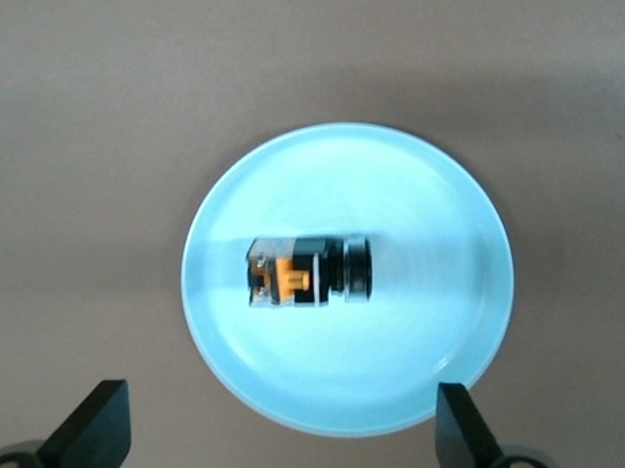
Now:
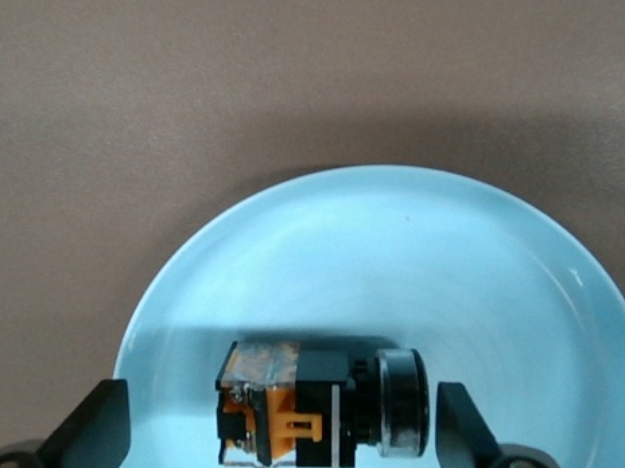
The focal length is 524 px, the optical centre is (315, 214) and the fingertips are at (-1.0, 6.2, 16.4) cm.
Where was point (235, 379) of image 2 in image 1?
[257, 255]
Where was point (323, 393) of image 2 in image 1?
[309, 260]
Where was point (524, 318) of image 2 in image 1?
[437, 220]
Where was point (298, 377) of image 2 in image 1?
[294, 252]
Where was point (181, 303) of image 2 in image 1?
[222, 214]
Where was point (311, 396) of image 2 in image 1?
[302, 263]
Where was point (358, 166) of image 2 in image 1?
[330, 124]
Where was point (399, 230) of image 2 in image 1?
[358, 164]
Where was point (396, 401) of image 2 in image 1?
[352, 266]
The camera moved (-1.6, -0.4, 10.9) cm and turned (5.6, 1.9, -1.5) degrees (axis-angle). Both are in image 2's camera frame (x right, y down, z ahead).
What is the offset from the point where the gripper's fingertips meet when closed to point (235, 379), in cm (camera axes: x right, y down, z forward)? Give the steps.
Same point in image 1: (257, 255)
Lens distortion: small
With the camera's turn undone = (257, 255) rotated by (-5.6, -1.9, 1.5) degrees = (237, 306)
Disparity in y = 306 - 379 = -73 px
Pixels from centre = 306 - 214 = 92 px
Depth = (focal length × move down - pixels from centre × move ahead) / disparity = (524 × (-0.4) - 92 × 10.9) / (-73) = (-209.6 - 1002.8) / (-73) = -1212.4 / (-73) = 16.6 cm
Right of the camera = (x - centre x) × depth / focal length = (235 - 315) × 16.6 / 524 = -2.5 cm
Down from the camera = (y - centre y) × depth / focal length = (379 - 214) × 16.6 / 524 = 5.2 cm
Offset = (right, down, depth) - fingertips = (-2.5, 5.2, 16.6) - (-1.0, 6.2, 16.4) = (-1.5, -1.0, 0.2) cm
Would closing now pinch that exact spot? yes
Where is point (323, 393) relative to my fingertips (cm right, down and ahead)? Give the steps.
Same point in image 1: (309, 260)
Lens distortion: small
With the camera's turn undone = (309, 260) rotated by (-5.6, -1.9, 1.5) degrees = (290, 312)
Disparity in y = 312 - 393 = -81 px
Pixels from centre = 312 - 214 = 98 px
Depth = (focal length × move down - pixels from centre × move ahead) / disparity = (524 × (-0.4) - 98 × 10.9) / (-81) = (-209.6 - 1068.2) / (-81) = -1277.8 / (-81) = 15.8 cm
Right of the camera = (x - centre x) × depth / focal length = (323 - 315) × 15.8 / 524 = 0.2 cm
Down from the camera = (y - centre y) × depth / focal length = (393 - 214) × 15.8 / 524 = 5.4 cm
Offset = (right, down, depth) - fingertips = (0.2, 5.4, 15.8) - (-1.0, 6.2, 16.4) = (1.2, -0.8, -0.6) cm
Would closing now pinch that exact spot? yes
